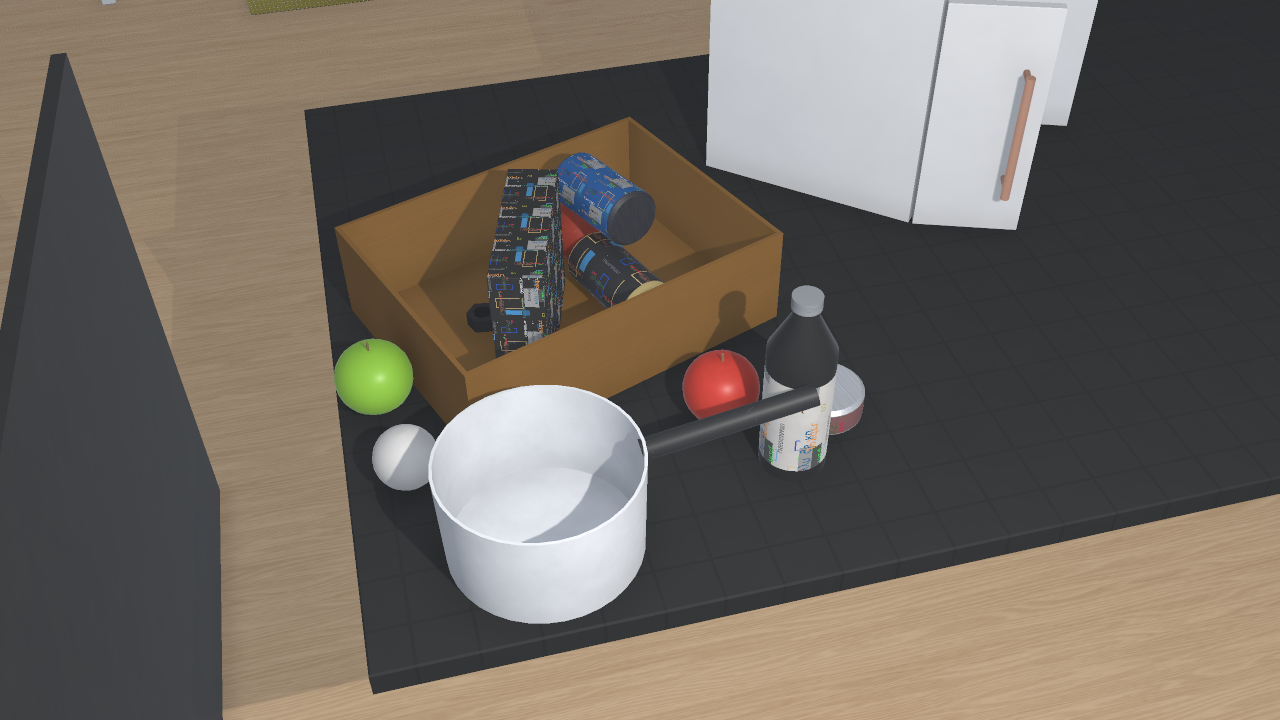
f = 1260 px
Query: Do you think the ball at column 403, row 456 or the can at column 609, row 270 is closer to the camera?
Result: The ball
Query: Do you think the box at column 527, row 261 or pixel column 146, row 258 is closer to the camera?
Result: The box at column 527, row 261
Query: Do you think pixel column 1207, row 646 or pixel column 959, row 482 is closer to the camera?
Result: Pixel column 959, row 482
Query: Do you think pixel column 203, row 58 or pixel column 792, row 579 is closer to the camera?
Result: Pixel column 792, row 579
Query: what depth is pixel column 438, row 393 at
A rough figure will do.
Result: About 1.3 m
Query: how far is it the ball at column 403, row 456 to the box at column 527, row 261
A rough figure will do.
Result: About 0.2 m
